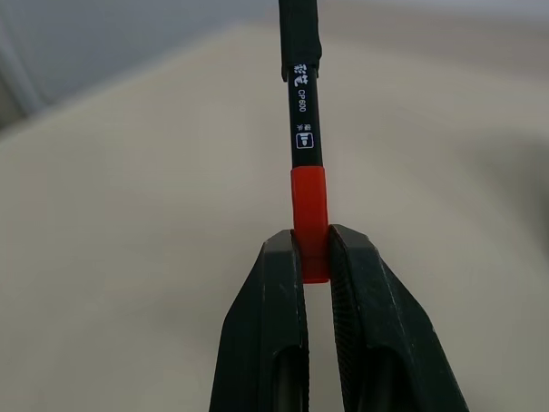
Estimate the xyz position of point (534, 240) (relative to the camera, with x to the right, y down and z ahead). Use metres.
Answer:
(0.137, 0.018, 0.186)

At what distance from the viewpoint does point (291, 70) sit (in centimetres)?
10.9

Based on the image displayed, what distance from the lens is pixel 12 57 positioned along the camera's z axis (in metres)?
0.907

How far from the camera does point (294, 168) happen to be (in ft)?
0.331

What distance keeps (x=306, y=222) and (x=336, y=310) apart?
0.99 inches

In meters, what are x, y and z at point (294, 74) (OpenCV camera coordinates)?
(0.006, -0.040, 0.108)

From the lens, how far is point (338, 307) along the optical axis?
0.079 m

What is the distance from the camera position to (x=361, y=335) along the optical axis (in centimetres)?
6.1

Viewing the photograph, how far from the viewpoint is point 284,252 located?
0.263 ft

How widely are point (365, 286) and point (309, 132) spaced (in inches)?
2.02

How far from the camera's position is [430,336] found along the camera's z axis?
0.062 metres

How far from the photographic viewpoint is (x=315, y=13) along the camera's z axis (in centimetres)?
11.3

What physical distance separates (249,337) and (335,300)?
0.029 metres
